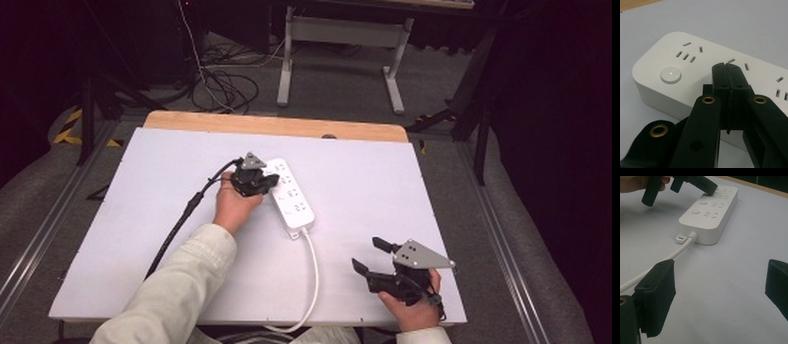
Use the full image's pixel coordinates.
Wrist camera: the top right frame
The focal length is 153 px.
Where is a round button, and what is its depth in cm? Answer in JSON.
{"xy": [670, 75], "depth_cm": 11.5}
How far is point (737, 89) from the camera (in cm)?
8.0
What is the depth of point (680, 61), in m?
0.126
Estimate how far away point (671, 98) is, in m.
0.106
